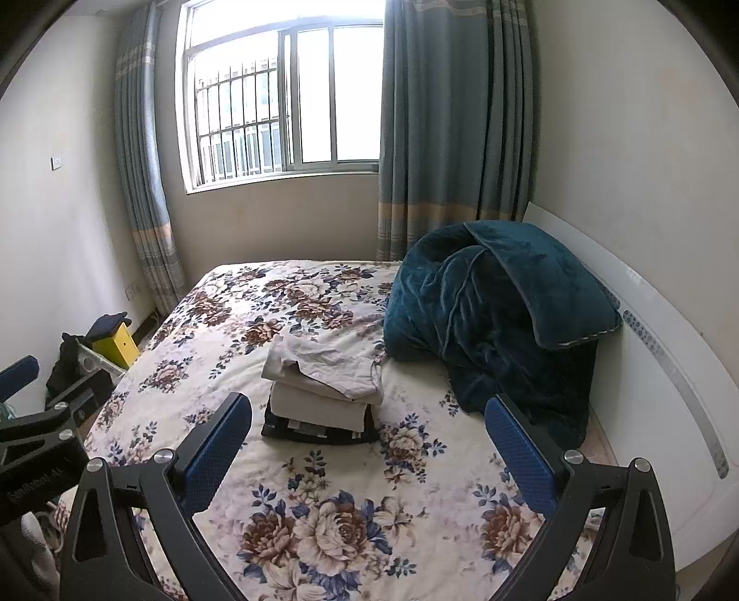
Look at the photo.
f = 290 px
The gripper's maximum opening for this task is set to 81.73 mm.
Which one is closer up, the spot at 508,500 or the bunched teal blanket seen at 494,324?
the spot at 508,500
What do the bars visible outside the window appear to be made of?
Metal
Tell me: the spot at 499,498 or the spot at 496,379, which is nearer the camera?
the spot at 499,498
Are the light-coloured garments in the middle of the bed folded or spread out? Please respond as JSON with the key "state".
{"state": "folded"}
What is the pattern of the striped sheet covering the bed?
It is floral, not striped.
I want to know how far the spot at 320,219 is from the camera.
approx. 66.2 inches
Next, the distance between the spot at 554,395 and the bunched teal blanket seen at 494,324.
approx. 11.9 inches
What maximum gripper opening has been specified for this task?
81.73 mm
